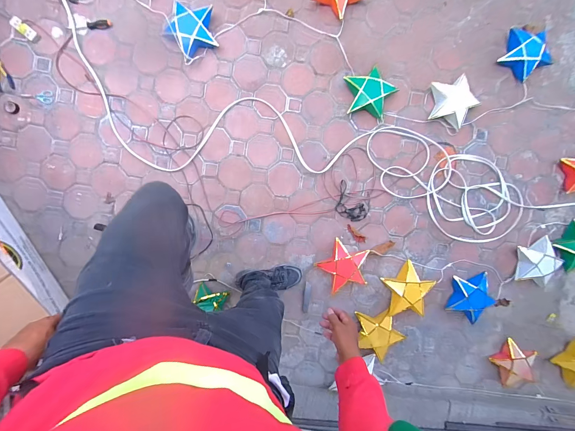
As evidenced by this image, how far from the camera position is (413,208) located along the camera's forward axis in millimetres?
1351

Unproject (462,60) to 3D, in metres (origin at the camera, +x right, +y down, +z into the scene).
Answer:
(0.808, -0.718, 1.307)

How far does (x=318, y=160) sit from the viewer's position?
51.99 inches

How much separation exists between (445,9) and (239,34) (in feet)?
3.144

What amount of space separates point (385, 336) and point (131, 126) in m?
1.519

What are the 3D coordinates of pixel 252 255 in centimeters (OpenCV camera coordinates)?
(-17.1, 19.1, 136.1)

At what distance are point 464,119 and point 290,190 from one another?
2.820 ft

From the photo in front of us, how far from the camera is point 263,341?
24.34 inches

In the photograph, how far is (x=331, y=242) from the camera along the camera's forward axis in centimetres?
135.8

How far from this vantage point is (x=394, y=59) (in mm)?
1336

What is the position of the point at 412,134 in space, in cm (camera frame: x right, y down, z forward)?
(59.9, -39.0, 135.3)

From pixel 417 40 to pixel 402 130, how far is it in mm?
420

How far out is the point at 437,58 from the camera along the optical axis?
131.8 cm

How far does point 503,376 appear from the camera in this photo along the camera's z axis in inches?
55.75

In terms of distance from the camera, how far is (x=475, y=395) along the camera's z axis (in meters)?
1.437

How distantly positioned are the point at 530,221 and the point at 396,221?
0.645 m

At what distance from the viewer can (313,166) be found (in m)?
1.313

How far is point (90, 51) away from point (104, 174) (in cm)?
56.8
